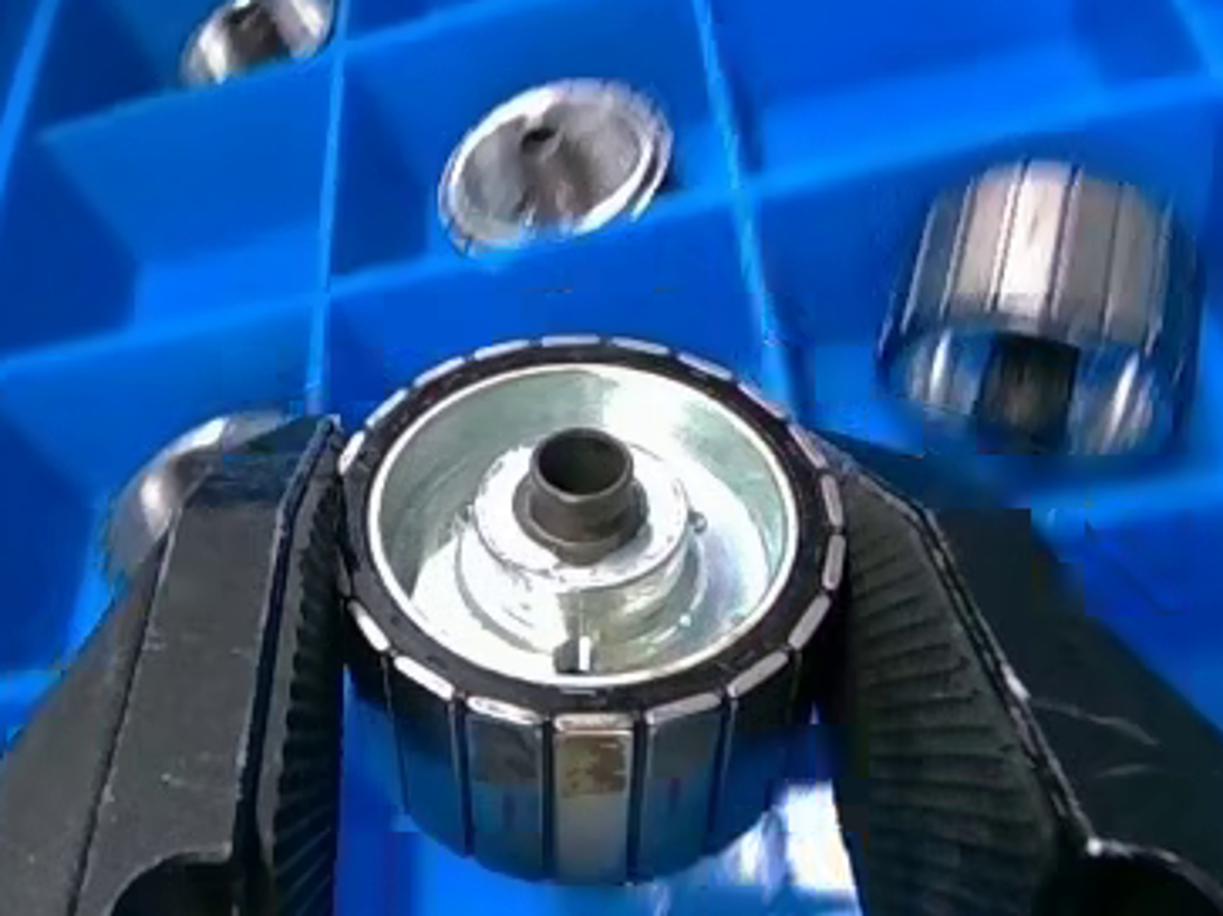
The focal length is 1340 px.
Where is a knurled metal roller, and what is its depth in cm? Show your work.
Location: (1049, 311)
Opposite edges: (1009, 446), (1103, 179)
Apparent size = √((1103 - 1009)² + (446 - 179)²) = 283 px
True size ≈ 3.1 cm
Depth = focal length · true size / apparent size = 1340 · 3.1 / 283 = 14.7 cm
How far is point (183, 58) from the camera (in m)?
0.226
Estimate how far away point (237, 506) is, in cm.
8.0
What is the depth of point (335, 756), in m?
0.078
